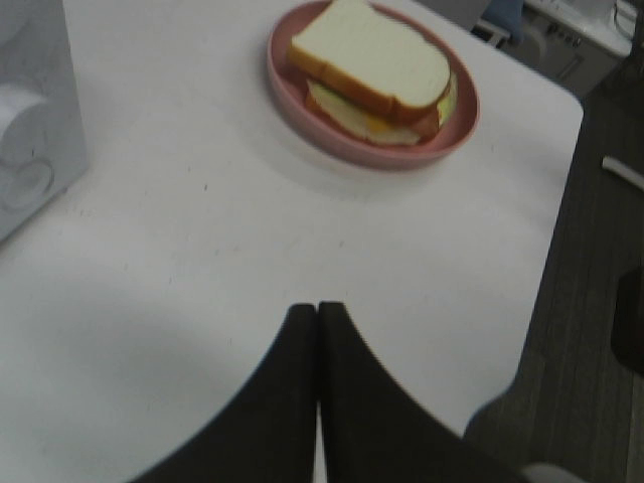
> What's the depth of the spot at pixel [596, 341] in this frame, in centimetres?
~131.3cm
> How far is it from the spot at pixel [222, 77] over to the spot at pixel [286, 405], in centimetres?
~39.3cm
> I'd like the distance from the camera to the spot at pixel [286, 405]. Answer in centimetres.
~7.6cm
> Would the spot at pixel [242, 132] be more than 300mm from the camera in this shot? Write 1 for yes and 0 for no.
1
